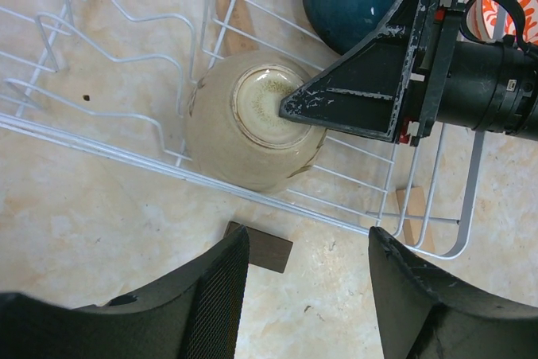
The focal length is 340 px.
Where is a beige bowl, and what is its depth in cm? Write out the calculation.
Location: (253, 149)
Edge pixels: (236, 185), (278, 54)
Size in pixels = sqrt((278 - 236)^2 + (185 - 54)^2) = 138 px
Actual size ≈ 9.5 cm
Distance = focal length * actual size / size in pixels = 340 * 9.5 / 138 = 23.4 cm
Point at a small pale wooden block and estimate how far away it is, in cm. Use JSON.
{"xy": [416, 195], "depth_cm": 36.6}
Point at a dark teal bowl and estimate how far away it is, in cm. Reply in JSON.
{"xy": [344, 19], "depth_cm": 30.2}
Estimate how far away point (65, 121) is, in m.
0.268
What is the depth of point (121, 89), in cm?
28.4
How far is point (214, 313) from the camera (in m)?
0.092
